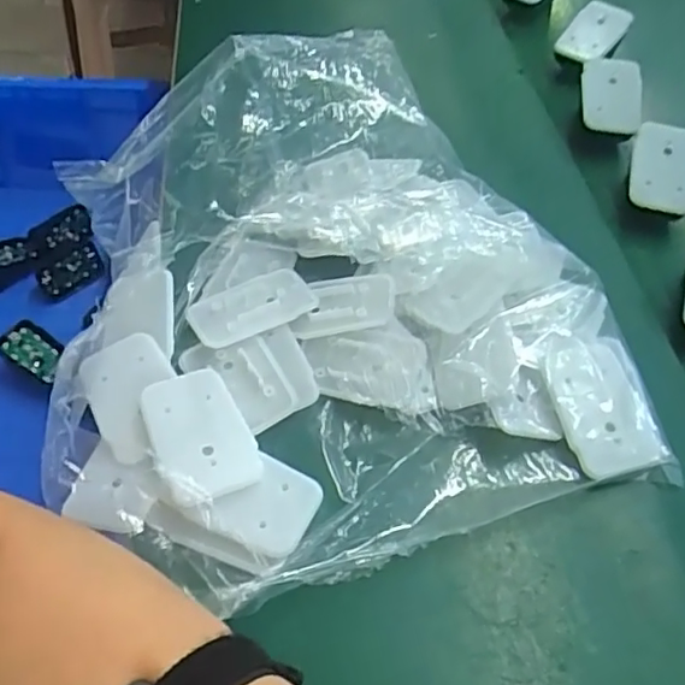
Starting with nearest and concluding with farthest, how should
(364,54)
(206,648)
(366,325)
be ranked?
(206,648)
(366,325)
(364,54)

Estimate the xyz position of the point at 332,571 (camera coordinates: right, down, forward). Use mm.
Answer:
(-4, 98, 297)

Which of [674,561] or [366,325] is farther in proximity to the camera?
[366,325]

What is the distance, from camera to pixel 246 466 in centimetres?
32.7

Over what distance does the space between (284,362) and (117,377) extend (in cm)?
8.5

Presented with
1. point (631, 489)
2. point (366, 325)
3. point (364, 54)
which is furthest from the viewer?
point (364, 54)

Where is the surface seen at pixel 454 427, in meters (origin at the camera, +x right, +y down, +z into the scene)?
(0.054, 0.042, 0.338)

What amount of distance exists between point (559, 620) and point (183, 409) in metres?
0.194

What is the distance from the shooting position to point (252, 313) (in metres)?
0.380

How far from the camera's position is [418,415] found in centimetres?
35.0

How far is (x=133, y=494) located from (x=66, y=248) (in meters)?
0.482

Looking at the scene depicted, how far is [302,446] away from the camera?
0.343 metres

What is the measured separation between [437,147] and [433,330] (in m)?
0.133

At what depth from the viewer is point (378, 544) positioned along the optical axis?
0.310 m

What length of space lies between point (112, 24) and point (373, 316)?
4.369ft

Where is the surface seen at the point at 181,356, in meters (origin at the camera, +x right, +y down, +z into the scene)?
(-0.087, 0.008, 0.376)

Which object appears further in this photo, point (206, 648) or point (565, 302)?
point (565, 302)

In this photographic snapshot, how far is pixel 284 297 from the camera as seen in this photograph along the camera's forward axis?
389 mm

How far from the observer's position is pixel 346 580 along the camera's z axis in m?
0.293

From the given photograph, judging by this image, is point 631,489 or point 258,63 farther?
point 258,63

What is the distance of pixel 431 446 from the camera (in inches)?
13.44

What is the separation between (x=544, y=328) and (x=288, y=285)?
0.143 meters

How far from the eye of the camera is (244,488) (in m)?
0.320
